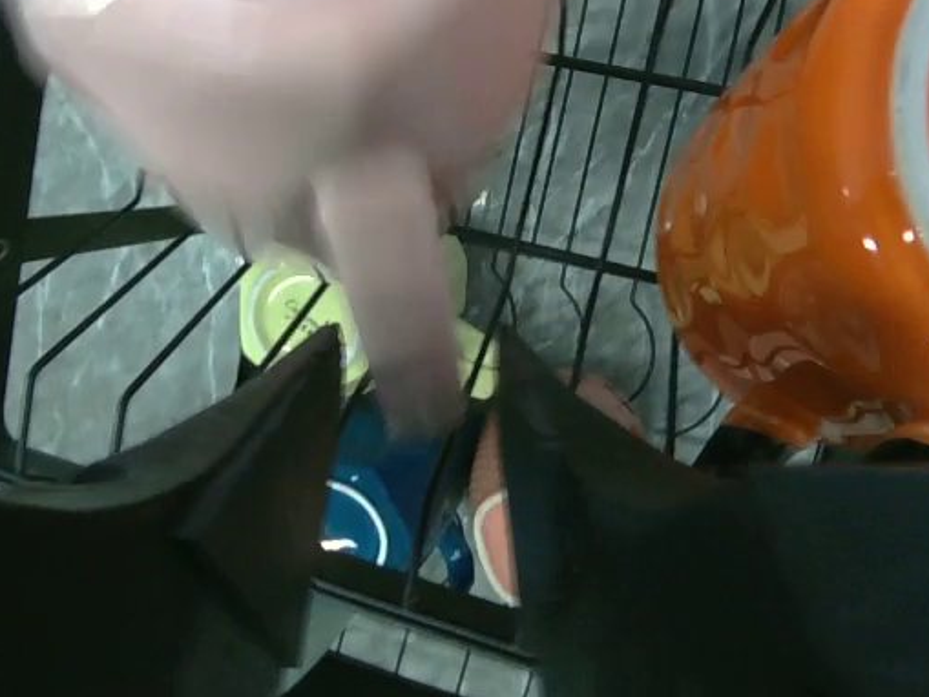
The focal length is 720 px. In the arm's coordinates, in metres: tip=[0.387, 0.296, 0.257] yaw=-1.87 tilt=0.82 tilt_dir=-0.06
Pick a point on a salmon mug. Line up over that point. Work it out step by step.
Salmon mug: pixel (300, 11)
Going straight down, the gripper lands at: (415, 348)
Gap right in the picture ≈ 0.002 m
Gap up in the picture ≈ 0.054 m
Picture right, in the arm's axes = (cos(yaw), sin(yaw)) = (cos(-1.87), sin(-1.87)) = (-0.295, -0.956)
Picture up, in the arm's axes = (-sin(yaw), cos(yaw)) = (0.956, -0.295)
Move = gap right · picture right + gap up · picture up = 0.002 · (-0.295, -0.956) + 0.054 · (0.956, -0.295) = (0.051, -0.018) m
Target = tip + move = (0.387, 0.296) + (0.051, -0.018) = (0.438, 0.278) m
Length of the move = √(0.051² + (-0.018)²) = 0.054 m
Lined up already (within 0.02 m)? 0.054 ≥ 0.02, so no
